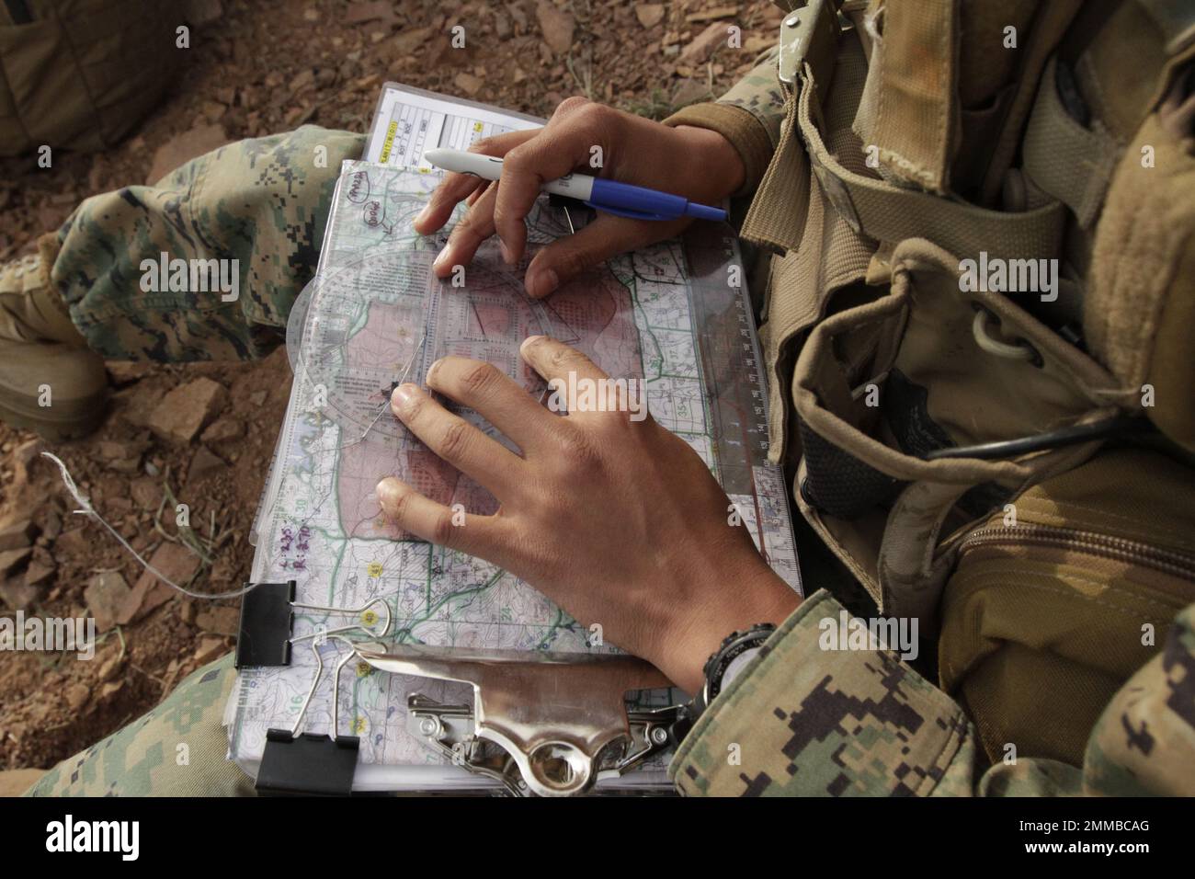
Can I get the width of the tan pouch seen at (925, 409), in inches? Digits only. 5.1
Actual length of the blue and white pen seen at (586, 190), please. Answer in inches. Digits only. 6.2
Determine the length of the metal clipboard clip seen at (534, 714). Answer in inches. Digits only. 5.2
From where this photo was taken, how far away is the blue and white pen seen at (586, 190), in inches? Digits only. 22.3
